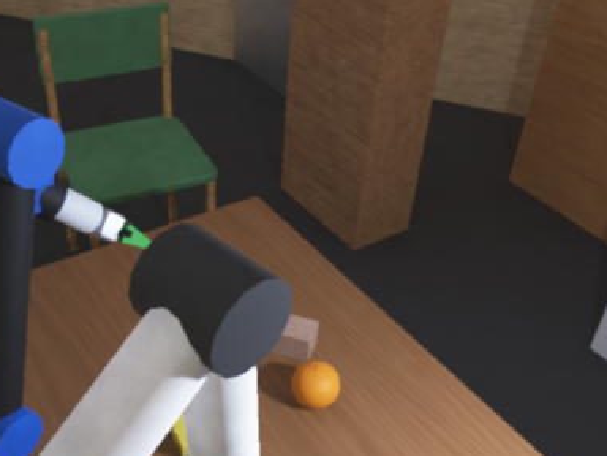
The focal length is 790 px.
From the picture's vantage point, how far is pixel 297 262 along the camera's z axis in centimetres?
162.5

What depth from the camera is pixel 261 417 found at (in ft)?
4.219

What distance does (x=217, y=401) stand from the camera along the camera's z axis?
615 mm

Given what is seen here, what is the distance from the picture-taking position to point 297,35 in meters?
2.819

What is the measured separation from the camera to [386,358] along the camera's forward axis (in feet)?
4.650

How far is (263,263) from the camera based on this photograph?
1613 millimetres

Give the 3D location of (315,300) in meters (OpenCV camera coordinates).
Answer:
(0.023, 0.141, 1.533)

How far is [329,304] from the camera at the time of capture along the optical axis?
1525mm

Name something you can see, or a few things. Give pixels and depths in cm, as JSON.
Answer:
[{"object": "box", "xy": [297, 338], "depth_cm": 137.0}]

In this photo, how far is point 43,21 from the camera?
2.336 m

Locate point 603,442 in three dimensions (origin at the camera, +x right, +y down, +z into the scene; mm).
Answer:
(871, 624, 2277)
